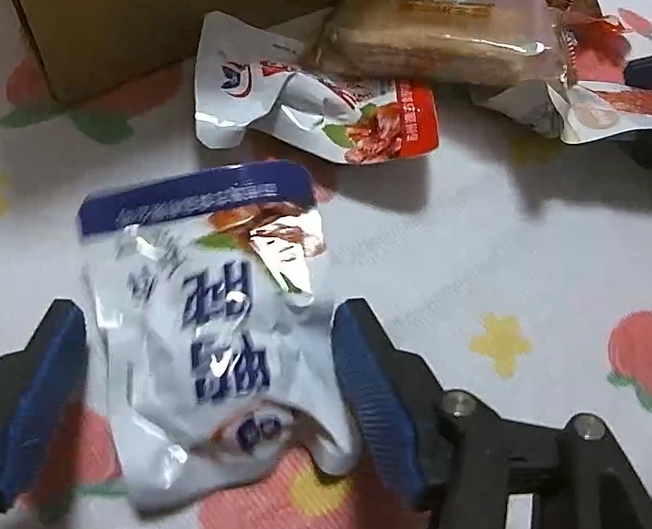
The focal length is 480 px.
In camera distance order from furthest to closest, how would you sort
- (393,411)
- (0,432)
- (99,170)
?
(99,170) > (393,411) > (0,432)

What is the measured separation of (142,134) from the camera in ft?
0.504

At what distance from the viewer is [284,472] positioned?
11.1 centimetres

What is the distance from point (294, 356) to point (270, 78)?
3.57 inches

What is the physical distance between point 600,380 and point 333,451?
89mm

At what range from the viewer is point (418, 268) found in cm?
14.2

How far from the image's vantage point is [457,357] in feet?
0.430

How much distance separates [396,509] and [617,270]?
4.36 inches

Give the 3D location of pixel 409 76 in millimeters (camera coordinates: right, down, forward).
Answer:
(32, -65, 160)

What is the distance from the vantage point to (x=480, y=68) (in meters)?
0.150

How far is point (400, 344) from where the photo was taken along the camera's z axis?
0.429ft

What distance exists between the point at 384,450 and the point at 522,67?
13.0 cm

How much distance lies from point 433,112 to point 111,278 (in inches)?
4.38

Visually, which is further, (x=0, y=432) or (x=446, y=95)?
(x=446, y=95)

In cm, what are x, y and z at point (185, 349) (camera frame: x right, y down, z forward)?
(-3.1, 2.0, 10.4)

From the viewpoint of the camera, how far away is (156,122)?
0.156 m

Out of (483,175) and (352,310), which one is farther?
(483,175)

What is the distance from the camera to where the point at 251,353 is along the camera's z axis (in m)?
0.106

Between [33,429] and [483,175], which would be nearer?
[33,429]

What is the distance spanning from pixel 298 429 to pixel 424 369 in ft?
0.115

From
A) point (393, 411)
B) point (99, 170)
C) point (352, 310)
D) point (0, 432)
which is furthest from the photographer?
point (99, 170)

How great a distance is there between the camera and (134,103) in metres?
0.160

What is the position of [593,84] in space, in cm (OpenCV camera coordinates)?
(12.4, -7.1, 17.9)
